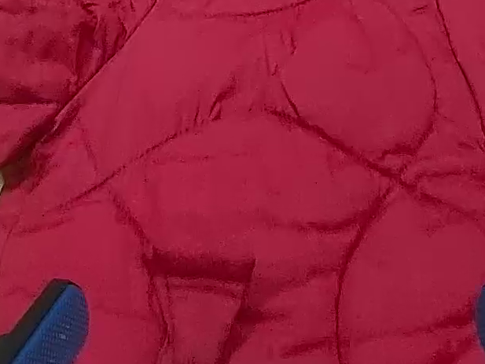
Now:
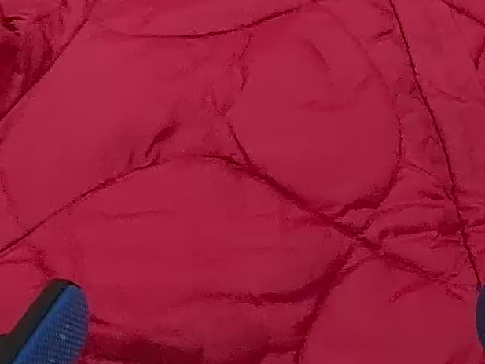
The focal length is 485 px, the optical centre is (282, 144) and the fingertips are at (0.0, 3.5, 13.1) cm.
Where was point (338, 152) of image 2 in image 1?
[378, 106]
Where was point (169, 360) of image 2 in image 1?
[229, 275]
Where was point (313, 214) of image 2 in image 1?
[355, 158]
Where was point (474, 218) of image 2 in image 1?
out of view
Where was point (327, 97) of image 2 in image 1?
[369, 61]
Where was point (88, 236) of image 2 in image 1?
[160, 177]
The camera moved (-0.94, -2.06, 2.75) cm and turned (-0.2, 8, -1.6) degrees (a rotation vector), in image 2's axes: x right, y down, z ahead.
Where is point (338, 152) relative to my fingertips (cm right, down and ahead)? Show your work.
In image 1: (378, 106)
Lens distortion: small
Without the rotation = (378, 106) rotated by (0.2, -8, 1.6) degrees = (310, 107)
Shift in y = 107 - 152 = -45 px
Pixels from centre = 107 - 144 = -37 px
Depth = (focal length × move down - pixels from centre × move ahead) / shift = (485 × (-2.06) - (-37) × 2.75) / (-45) = (-999.1 - (-101.75)) / (-45) = -897.35 / (-45) = 19.9 cm
Right of the camera = (x - centre x) × depth / focal length = (338 - 282) × 19.9 / 485 = 2.3 cm
Down from the camera = (y - centre y) × depth / focal length = (152 - 144) × 19.9 / 485 = 0.3 cm
Offset = (right, down, depth) - fingertips = (2.3, 0.3, 19.9) - (0.0, 3.5, 13.1) = (2.3, -3.2, 6.8) cm
Would the fingertips close on that exact spot? no
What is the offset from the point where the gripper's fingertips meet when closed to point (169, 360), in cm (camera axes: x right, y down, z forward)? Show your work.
In image 1: (229, 275)
Lens distortion: too large to triangulate
Estimated depth ≈ 13.6 cm
Right of the camera ≈ -3.5 cm
Down from the camera ≈ 6.6 cm
Offset = (right, down, depth) - fingertips = (-3.5, 6.6, 13.6) - (0.0, 3.5, 13.1) = (-3.5, 3.1, 0.5) cm
Would the fingertips close on that exact spot? no
